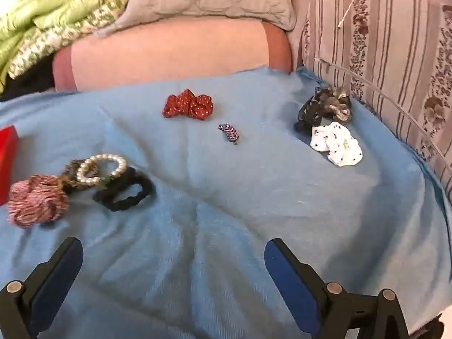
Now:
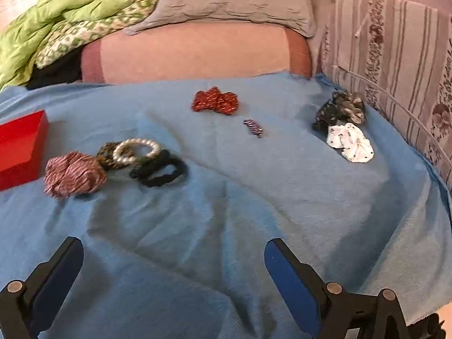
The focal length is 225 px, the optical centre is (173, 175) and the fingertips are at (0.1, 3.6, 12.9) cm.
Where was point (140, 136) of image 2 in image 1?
[106, 150]
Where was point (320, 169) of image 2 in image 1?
[304, 178]
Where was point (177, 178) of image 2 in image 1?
[143, 199]
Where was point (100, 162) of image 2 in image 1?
[64, 184]
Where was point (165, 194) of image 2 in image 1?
[130, 220]
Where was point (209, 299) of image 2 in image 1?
out of view
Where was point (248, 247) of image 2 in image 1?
[220, 279]
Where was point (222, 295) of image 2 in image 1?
[191, 338]
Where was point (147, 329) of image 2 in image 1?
out of view
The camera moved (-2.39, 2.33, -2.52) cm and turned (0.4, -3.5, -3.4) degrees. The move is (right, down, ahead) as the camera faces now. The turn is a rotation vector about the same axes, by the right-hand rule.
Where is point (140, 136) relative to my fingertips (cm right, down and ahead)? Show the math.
Match in image 1: (106, 150)
Lens distortion: small
Without the rotation = (106, 150) rotated by (-0.4, 3.5, 3.4) degrees = (122, 149)
Disparity in x = 122 - 140 = -18 px
Pixels from centre = 122 - 173 = -51 px
Depth = (focal length * move right - pixels from centre * move ahead) / disparity = (225 * (-2.39) - (-51) * (-2.52)) / (-18) = (-537.75 - 128.52) / (-18) = -666.27 / (-18) = 37.0 cm
Right of the camera: about -5.6 cm
Down from the camera: about -6.6 cm
Offset = (right, down, depth) - fingertips = (-5.6, -6.6, 37.0) - (0.1, 3.6, 12.9) = (-5.7, -10.2, 24.1) cm
Between the fingers? no
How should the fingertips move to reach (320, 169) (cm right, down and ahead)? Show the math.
Match in image 1: (304, 178)
Lens distortion: too large to triangulate
Estimated depth: about 26.0 cm
Right of the camera: about 19.9 cm
Down from the camera: about -0.8 cm
Offset = (right, down, depth) - fingertips = (19.9, -0.8, 26.0) - (0.1, 3.6, 12.9) = (19.8, -4.4, 13.1) cm
Between the fingers? no
